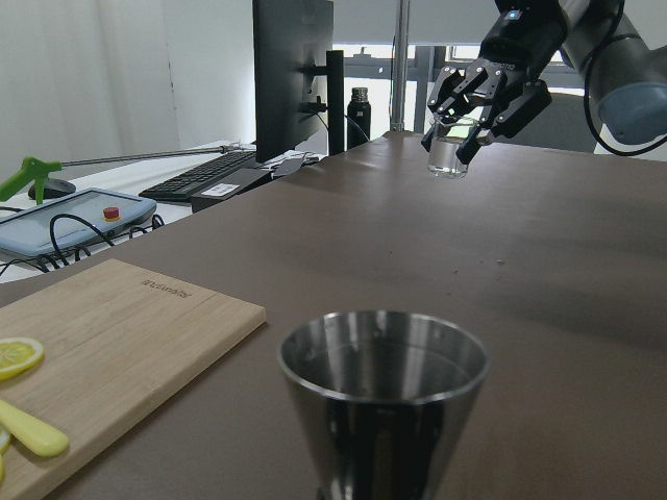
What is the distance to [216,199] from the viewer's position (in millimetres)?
980

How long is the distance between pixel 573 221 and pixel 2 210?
3.816 ft

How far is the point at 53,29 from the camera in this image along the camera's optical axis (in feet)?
7.604

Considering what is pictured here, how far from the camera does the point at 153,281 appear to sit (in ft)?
1.807

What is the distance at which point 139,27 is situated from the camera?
2.212 m

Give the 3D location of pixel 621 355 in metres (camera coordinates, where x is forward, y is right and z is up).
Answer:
(0.455, 0.271, -0.097)

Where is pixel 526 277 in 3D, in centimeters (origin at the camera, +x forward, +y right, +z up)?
(59.9, 23.8, -3.1)

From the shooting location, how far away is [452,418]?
0.110m

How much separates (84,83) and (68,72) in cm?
9.8

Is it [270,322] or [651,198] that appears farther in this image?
[651,198]

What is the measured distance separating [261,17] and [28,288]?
0.601 meters

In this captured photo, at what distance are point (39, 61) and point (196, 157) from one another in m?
1.421

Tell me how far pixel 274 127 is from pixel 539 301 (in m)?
0.656

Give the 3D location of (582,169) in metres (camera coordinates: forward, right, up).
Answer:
(1.053, 0.539, 0.182)

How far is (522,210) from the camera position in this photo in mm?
813

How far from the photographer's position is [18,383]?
0.390 m

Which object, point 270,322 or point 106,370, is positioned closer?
point 106,370

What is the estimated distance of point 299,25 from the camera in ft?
3.446

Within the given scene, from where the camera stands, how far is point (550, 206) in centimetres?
83.5

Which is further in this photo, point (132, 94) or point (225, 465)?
point (132, 94)

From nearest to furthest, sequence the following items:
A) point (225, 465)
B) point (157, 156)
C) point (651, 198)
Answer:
point (225, 465) < point (651, 198) < point (157, 156)

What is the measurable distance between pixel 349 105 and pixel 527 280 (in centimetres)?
94.0

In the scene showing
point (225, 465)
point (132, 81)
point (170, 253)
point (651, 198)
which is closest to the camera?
point (225, 465)
